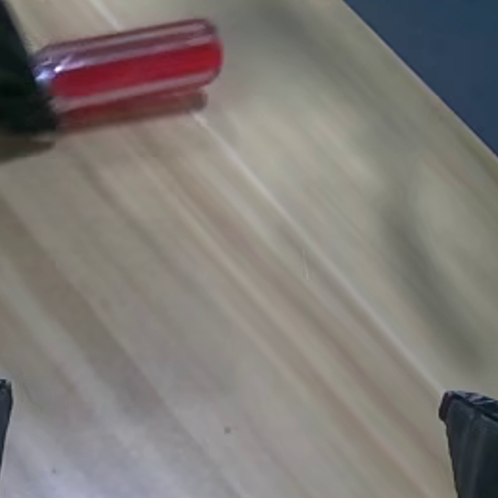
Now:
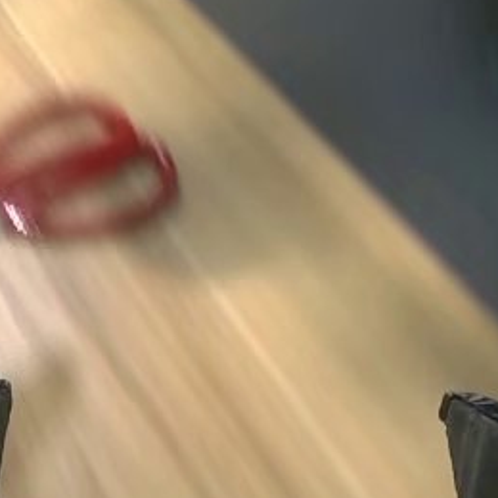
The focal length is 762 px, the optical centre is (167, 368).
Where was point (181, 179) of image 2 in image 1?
out of view
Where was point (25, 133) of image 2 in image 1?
out of view
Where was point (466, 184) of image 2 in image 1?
out of view
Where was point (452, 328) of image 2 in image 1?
[298, 4]
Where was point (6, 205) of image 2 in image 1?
out of view
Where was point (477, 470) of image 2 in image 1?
on the gripper
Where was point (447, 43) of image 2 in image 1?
out of view
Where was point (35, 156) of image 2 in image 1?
out of view
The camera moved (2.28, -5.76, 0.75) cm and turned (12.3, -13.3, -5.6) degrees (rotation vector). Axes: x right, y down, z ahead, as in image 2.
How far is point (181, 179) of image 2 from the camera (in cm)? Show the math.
Same point in image 1: out of view, so can't triangulate
Estimated depth ≈ 35.6 cm
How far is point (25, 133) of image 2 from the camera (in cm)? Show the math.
Same point in image 1: out of view, so can't triangulate
Estimated depth ≈ 37.0 cm
